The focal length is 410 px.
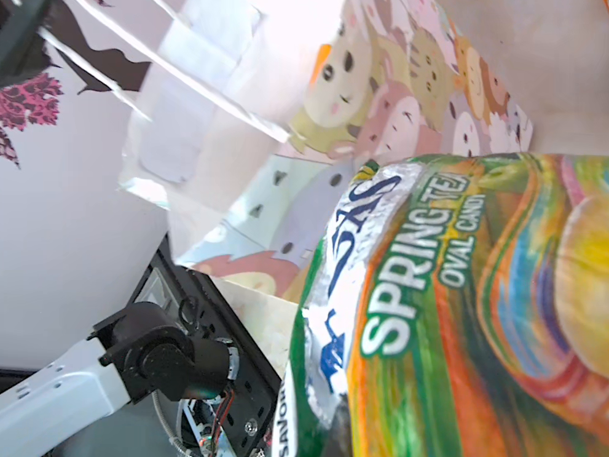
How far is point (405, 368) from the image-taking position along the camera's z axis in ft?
0.240

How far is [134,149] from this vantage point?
27.4cm

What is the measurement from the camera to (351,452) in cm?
8.0

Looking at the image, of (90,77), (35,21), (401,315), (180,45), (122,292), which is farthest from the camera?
(122,292)

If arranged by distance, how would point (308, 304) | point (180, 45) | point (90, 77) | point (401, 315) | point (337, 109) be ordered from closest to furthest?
point (401, 315) → point (308, 304) → point (337, 109) → point (180, 45) → point (90, 77)

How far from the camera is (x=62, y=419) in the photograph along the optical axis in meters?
0.424

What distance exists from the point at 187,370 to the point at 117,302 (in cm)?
38.7

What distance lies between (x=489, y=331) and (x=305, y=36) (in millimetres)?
270

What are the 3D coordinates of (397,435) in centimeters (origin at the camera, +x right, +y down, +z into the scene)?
(1.5, 3.0, 6.6)

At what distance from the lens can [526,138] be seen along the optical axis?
0.334 meters

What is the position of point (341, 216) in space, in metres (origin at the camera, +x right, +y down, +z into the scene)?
(0.011, -0.004, 0.120)

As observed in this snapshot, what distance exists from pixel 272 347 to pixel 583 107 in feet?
1.326

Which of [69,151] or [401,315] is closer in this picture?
[401,315]

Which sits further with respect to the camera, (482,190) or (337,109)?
(337,109)

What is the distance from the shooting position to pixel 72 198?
69.1 centimetres

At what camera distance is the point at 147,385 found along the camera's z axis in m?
0.458

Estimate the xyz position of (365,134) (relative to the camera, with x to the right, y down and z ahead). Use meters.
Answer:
(0.027, -0.039, 0.178)

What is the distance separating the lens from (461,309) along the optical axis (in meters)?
0.078

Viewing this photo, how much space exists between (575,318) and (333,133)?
116 mm

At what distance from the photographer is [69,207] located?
0.695 metres

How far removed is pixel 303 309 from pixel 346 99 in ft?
0.305

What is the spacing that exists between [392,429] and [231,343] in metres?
0.496

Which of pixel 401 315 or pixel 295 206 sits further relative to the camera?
pixel 295 206
